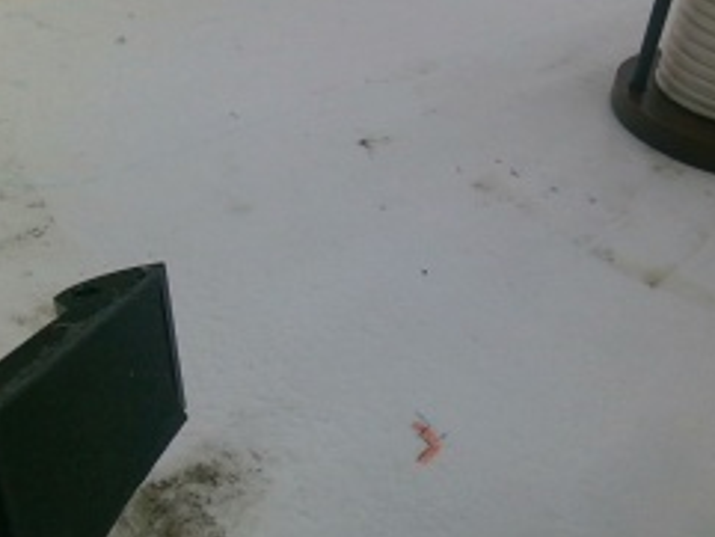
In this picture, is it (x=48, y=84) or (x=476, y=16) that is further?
(x=476, y=16)

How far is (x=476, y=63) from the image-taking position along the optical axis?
1.039 feet

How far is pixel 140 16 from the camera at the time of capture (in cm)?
35.6

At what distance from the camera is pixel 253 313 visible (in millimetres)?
179

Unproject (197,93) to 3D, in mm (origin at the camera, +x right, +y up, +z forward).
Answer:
(-67, 75, 285)

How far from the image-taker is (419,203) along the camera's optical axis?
0.221m

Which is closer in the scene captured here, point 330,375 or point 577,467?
point 577,467

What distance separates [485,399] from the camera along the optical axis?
0.506ft

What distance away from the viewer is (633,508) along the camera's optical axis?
130 mm

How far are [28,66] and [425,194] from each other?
19.8 centimetres

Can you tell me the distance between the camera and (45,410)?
70mm

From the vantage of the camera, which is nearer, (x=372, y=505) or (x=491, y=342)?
(x=372, y=505)

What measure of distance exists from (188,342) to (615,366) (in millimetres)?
111

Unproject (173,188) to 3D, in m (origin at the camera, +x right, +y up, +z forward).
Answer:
(-0.062, 0.027, 0.227)

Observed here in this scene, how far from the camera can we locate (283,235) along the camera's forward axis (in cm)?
20.6

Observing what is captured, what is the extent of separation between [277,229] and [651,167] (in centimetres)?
14.6

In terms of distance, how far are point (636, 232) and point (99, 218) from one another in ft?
0.573

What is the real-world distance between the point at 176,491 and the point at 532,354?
91 mm

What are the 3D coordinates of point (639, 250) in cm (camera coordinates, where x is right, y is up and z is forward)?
(9.2, 0.6, 20.1)

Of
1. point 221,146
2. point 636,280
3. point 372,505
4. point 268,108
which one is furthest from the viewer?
point 268,108

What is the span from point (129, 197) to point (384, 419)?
0.124 metres

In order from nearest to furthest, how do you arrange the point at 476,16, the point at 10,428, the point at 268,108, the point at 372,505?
the point at 10,428 < the point at 372,505 < the point at 268,108 < the point at 476,16

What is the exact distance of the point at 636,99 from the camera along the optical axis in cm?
26.5
